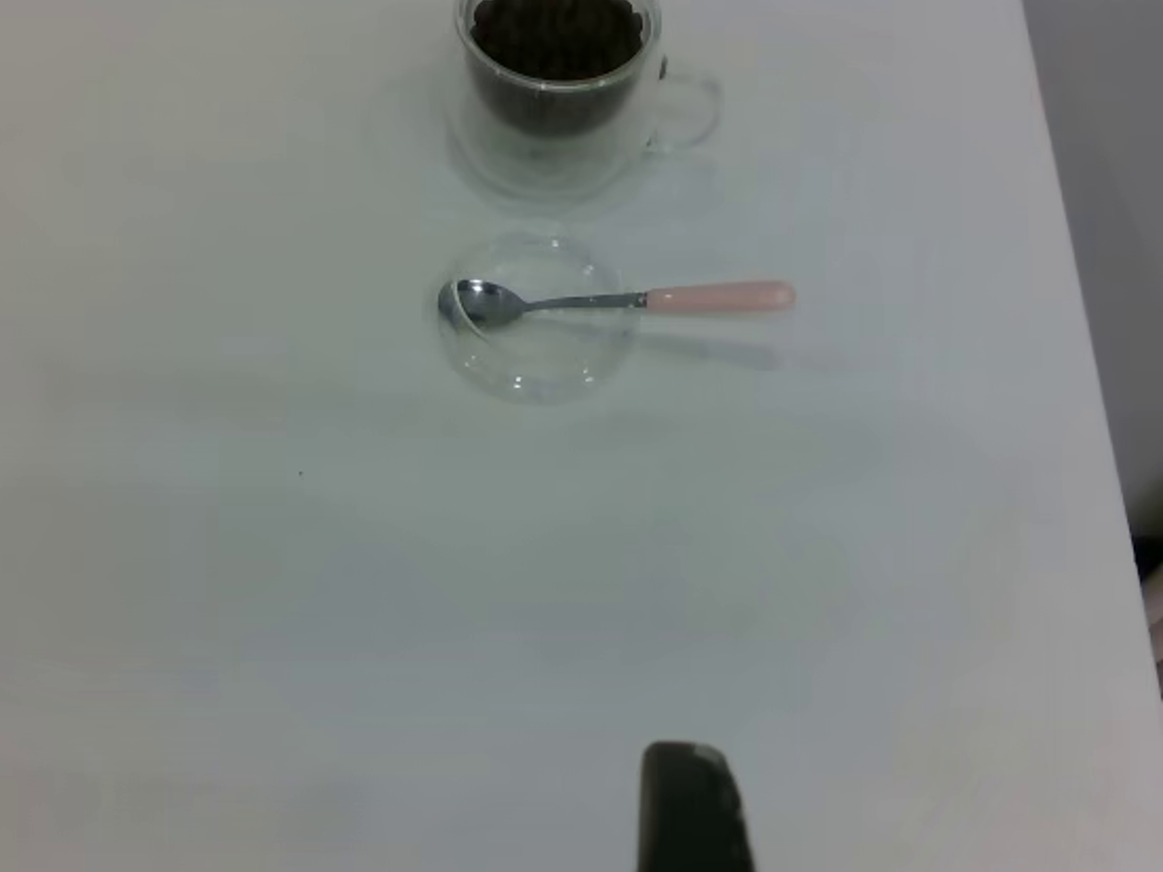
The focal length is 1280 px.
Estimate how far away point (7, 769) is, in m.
0.45
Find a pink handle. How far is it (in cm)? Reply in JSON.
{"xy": [734, 298], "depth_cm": 52.5}
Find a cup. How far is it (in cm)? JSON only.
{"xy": [538, 135], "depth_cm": 57.2}
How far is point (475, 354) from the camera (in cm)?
54.5
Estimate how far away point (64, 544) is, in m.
0.49
